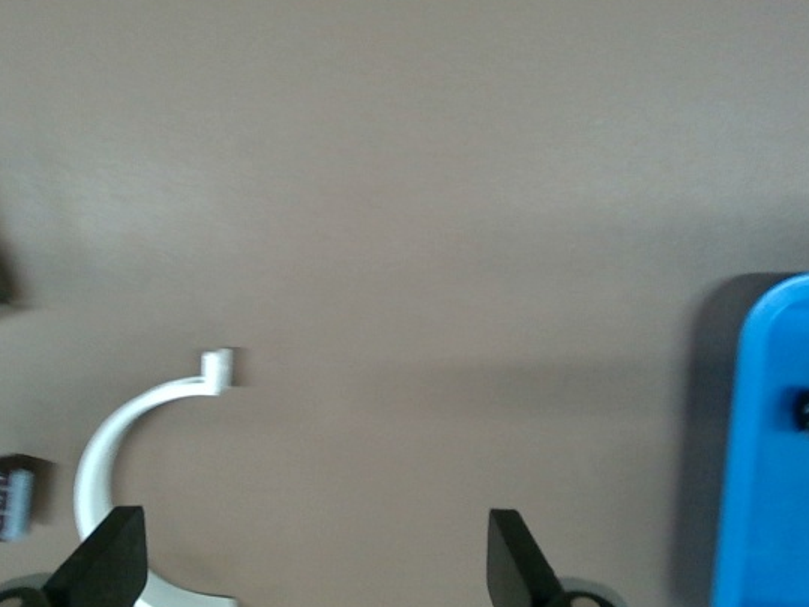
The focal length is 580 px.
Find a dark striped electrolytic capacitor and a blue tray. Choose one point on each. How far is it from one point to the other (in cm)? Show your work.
Dark striped electrolytic capacitor: at (6, 475), depth ≈ 35.6 cm
Blue tray: at (773, 528), depth ≈ 36.3 cm
Gap across the image ≈ 48.0 cm
Depth gap = 36.3 − 35.6 = 0.7 cm
Straight-line distance = √(gap across the image² + depth gap²) = √(48.0² + 0.7²) = 48.0 cm
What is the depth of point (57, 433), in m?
0.38
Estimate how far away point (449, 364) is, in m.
0.36
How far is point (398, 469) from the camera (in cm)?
37.0
